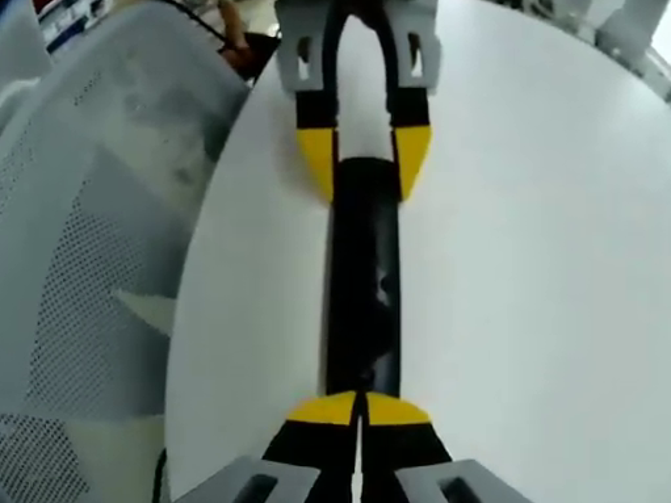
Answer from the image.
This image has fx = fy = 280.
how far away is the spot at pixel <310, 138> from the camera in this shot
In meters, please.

It's 0.154 m away.

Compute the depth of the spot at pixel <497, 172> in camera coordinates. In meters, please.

That's 0.179 m.

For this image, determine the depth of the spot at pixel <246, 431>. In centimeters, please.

The camera is 13.1 cm from the spot at pixel <246, 431>.

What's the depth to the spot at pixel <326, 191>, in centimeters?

It's 17.2 cm away.

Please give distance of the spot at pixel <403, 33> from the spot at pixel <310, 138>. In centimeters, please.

About 8.4 cm apart.

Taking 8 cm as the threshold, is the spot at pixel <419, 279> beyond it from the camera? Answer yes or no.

Yes

